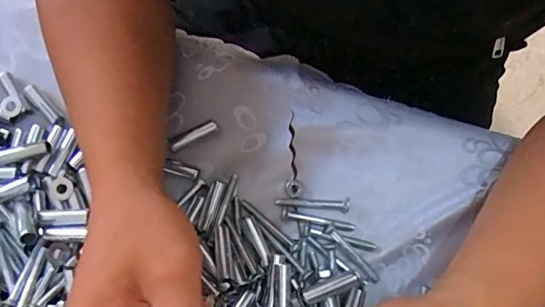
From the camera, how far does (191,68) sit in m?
0.390

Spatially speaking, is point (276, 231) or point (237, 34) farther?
point (237, 34)

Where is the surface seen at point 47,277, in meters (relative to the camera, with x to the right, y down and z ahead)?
(-0.158, 0.087, 0.333)

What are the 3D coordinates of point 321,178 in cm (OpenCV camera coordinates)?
(3.9, 2.0, 37.0)

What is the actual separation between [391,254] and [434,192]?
59 millimetres

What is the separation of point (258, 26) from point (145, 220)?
36.1 cm

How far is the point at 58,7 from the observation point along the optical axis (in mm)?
331

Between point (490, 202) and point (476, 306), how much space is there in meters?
0.089

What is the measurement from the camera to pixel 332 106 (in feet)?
1.260

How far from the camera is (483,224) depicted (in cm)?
31.7

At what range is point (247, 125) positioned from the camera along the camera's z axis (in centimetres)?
38.1

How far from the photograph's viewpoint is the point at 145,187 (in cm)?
27.3

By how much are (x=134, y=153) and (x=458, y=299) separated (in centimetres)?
21.0

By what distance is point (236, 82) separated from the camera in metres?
0.390

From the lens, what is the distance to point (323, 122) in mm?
379

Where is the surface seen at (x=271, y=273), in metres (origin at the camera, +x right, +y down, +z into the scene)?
(-0.001, 0.085, 0.338)

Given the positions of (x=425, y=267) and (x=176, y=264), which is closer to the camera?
(x=176, y=264)

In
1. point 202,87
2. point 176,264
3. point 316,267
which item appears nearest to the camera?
point 176,264

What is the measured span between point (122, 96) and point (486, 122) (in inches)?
19.06

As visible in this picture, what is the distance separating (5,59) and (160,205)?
0.771 ft

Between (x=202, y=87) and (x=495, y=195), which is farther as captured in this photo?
(x=202, y=87)

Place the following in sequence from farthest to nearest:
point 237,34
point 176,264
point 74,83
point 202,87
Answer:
point 237,34, point 202,87, point 74,83, point 176,264

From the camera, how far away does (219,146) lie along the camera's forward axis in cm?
37.8
